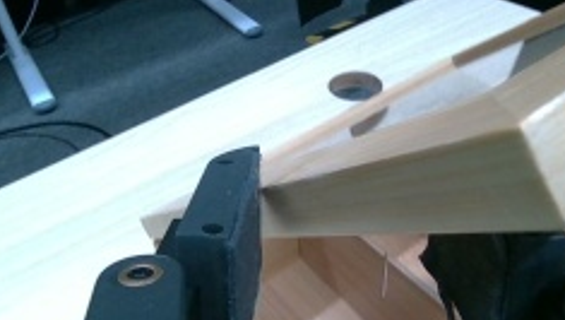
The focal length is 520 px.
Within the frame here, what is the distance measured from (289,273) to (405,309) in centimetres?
9.1

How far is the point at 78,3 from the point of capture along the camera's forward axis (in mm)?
2235

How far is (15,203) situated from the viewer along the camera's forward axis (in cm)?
39.6

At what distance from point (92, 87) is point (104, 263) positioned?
1.518 m

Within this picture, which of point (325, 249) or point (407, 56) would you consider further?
point (407, 56)

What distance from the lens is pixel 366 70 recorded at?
1.648 ft

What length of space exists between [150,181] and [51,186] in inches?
3.05

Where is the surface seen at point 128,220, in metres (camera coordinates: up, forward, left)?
(-0.043, 0.374, 0.109)

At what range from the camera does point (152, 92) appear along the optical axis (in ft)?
5.554

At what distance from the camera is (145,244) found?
355 mm

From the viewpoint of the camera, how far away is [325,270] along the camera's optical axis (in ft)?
1.003

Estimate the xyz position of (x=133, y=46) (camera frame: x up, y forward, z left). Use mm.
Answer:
(414, 1941, 545)

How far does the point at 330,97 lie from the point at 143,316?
0.420 metres

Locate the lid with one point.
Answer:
(542, 133)

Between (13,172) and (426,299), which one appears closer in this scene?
(426,299)

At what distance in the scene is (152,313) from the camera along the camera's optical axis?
0.209ft

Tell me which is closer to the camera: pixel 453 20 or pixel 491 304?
pixel 491 304

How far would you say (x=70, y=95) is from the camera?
1.718 m
